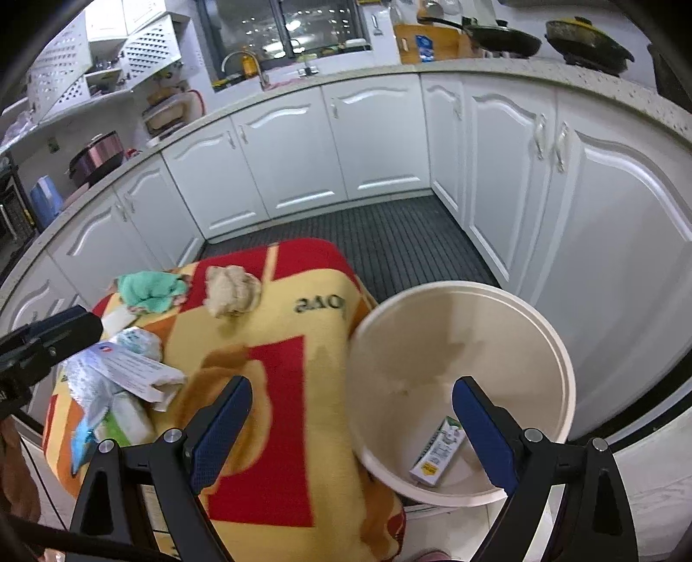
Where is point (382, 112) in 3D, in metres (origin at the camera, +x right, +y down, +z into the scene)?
(0.158, -0.919, 1.010)

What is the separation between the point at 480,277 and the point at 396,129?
81.8 cm

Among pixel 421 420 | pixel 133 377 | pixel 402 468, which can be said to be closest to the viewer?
pixel 133 377

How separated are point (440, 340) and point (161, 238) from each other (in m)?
1.310

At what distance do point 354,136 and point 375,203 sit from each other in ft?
1.331

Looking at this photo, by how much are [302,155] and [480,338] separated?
121.1cm

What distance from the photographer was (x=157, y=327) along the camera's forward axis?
0.286 metres

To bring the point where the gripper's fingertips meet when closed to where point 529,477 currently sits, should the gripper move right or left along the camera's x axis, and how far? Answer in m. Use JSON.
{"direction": "right", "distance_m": 0.047}

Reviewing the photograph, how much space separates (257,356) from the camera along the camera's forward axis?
0.747 ft

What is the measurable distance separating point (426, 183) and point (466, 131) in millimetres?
602

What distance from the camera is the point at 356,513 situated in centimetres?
15.7

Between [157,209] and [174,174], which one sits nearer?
[157,209]

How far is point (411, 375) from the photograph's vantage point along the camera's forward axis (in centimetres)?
42.7

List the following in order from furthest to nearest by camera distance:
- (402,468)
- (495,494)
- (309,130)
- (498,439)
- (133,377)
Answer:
1. (309,130)
2. (402,468)
3. (133,377)
4. (495,494)
5. (498,439)

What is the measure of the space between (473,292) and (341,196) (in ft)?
3.942

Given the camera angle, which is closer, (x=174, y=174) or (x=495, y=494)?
(x=495, y=494)

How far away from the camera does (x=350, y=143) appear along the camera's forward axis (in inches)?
44.60

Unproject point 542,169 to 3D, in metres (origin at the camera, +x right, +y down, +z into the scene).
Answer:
(0.428, -0.304, 0.413)

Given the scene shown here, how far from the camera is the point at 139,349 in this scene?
22.6 cm

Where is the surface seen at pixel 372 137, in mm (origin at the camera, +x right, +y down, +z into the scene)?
(117, -827, 1111)

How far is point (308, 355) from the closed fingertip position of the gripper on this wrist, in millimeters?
96

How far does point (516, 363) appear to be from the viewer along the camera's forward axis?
12.31 inches

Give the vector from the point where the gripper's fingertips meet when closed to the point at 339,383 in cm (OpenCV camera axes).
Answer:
(-0.8, 2.4, 7.6)

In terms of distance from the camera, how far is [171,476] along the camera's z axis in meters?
0.048

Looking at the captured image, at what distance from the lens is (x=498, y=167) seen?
0.602 m

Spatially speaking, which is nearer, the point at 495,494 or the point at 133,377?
the point at 495,494

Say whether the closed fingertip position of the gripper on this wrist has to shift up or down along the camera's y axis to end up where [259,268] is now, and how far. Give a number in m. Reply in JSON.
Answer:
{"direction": "up", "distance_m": 0.084}
